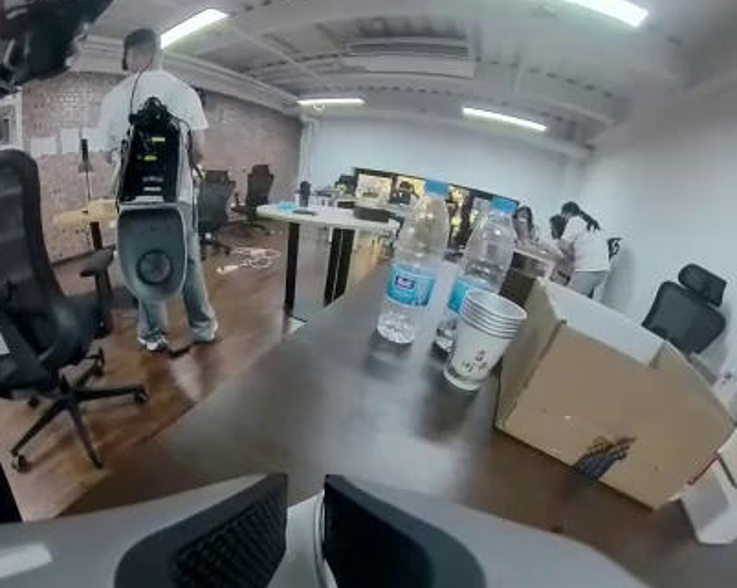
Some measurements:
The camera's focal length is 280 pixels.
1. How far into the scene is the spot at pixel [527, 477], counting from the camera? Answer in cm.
Maybe 21.2 centimeters.
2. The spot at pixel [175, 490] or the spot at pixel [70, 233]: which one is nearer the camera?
The spot at pixel [175, 490] is closest.
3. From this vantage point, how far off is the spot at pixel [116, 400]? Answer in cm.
Looks like 83.9 centimeters.
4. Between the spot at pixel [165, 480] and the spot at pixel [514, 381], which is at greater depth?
The spot at pixel [514, 381].
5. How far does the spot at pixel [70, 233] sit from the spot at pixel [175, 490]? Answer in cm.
Just about 394.0 centimeters.
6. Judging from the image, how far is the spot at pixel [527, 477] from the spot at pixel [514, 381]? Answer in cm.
It comes to 9.8 centimeters.
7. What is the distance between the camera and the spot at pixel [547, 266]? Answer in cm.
263.3 centimeters or so.
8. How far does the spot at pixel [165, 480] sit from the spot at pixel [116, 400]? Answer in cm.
Approximately 124.1 centimeters.
